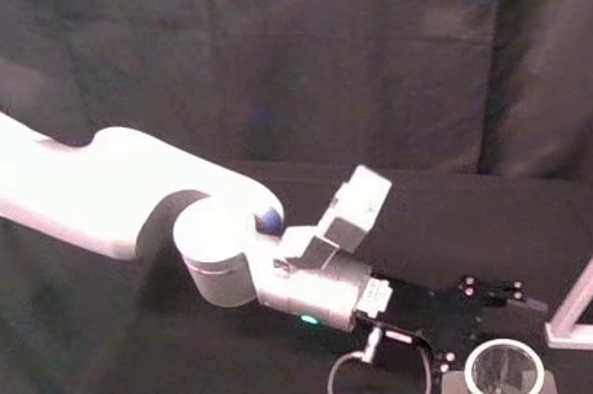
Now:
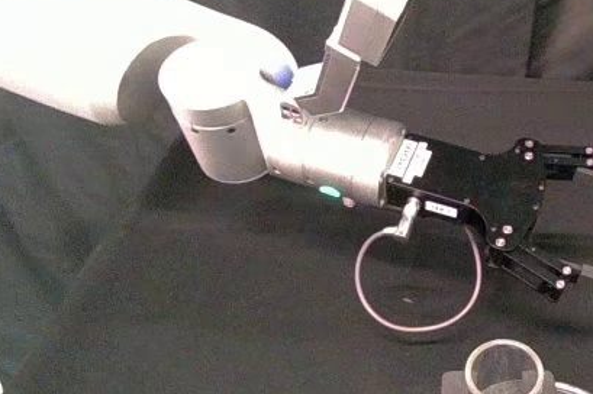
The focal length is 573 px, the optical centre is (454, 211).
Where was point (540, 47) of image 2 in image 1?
[488, 149]
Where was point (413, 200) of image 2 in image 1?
[376, 330]
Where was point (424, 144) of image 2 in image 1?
[385, 282]
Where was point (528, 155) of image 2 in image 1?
[469, 291]
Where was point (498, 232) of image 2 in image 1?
[442, 359]
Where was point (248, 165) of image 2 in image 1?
[241, 293]
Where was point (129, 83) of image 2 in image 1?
[146, 229]
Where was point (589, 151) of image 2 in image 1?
[517, 285]
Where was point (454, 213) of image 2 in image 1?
[409, 340]
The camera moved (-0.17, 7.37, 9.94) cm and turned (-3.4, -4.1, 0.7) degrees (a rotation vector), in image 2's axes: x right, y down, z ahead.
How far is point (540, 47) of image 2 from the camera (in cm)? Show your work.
Match in image 1: (488, 149)
Lens distortion: small
With the camera's turn undone = (488, 149) rotated by (3.4, 4.1, -0.7) degrees = (529, 113)
Shift in y = 113 - 47 = 66 px
Pixels from centre = 113 - 211 = -98 px
Depth = (focal length × move down - pixels from centre × move ahead) / shift = (573 × 7.37 - (-98) × 9.94) / 66 = (4223.01 - (-974.12)) / 66 = 5197.13 / 66 = 78.7 cm
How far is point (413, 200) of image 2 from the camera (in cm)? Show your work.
Match in image 1: (376, 330)
Lens distortion: small
With the camera's turn undone = (376, 330) rotated by (3.4, 4.1, -0.7) degrees = (419, 295)
Shift in y = 295 - 200 = 95 px
Pixels from centre = 295 - 211 = 84 px
Depth = (focal length × move down - pixels from centre × move ahead) / shift = (573 × 7.37 - 84 × 9.94) / 95 = (4223.01 - 834.96) / 95 = 3388.05 / 95 = 35.7 cm
